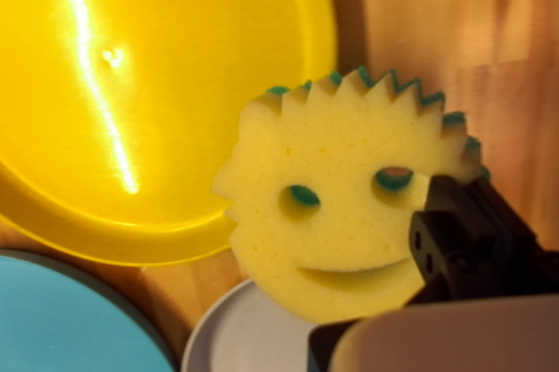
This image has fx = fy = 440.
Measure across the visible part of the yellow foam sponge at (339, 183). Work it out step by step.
True span ≈ 9.7 cm
Edge pixels: (277, 302), (395, 78)
Span in pixels = √((395 - 277)² + (302 - 78)²) = 253 px
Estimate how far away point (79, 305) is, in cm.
32.6
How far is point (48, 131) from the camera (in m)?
0.269
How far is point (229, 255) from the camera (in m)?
0.296
